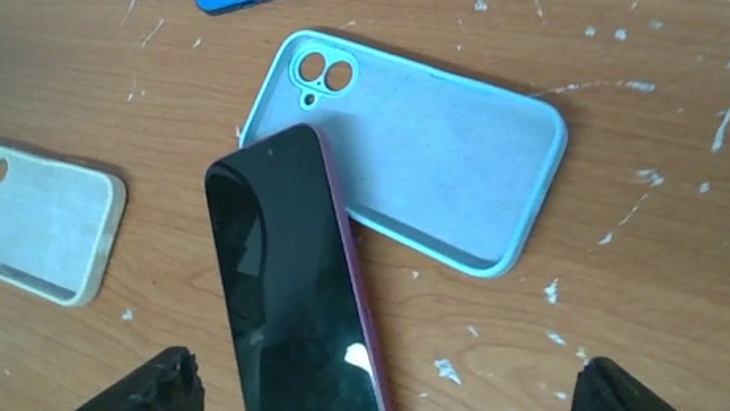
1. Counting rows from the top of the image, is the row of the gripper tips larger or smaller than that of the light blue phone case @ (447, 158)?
larger
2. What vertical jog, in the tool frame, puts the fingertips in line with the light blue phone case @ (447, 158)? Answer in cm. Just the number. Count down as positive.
4.9
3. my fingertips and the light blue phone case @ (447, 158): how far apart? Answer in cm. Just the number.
18.0
